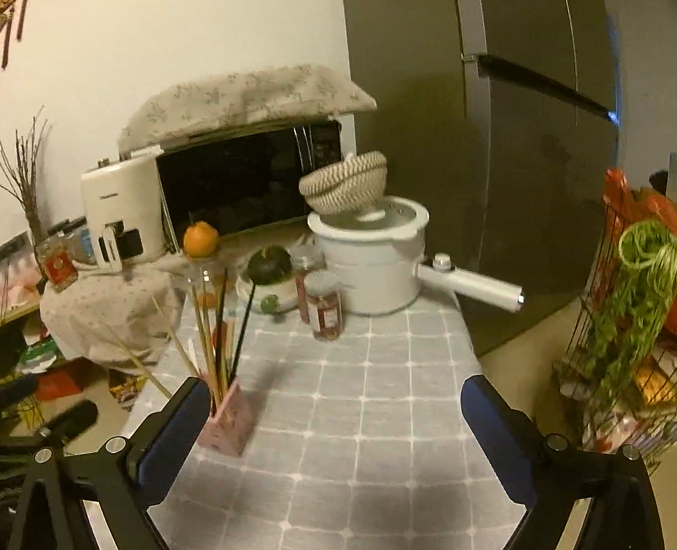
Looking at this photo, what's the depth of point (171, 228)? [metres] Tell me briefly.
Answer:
Point (171, 228) has a depth from the camera of 0.647 metres.
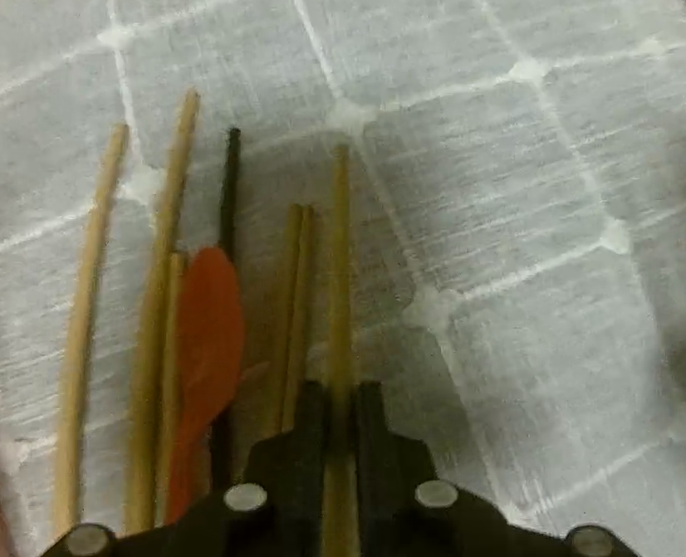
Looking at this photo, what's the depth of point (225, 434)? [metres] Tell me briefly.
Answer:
Point (225, 434) has a depth from the camera of 0.141 metres.
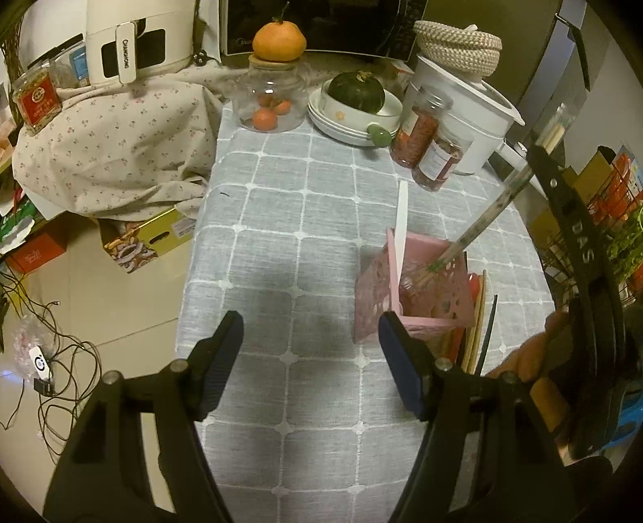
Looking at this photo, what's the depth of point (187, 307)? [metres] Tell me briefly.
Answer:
Point (187, 307) has a depth from the camera of 0.228 metres.
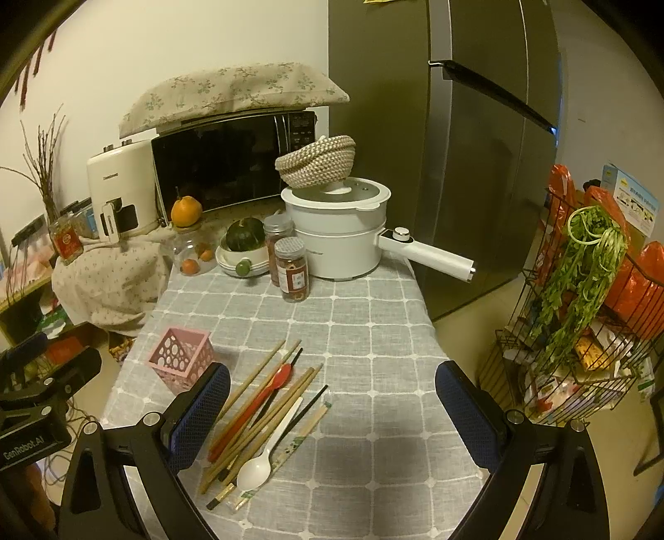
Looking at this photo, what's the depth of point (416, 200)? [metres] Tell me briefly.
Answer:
Point (416, 200) has a depth from the camera of 0.615 metres.
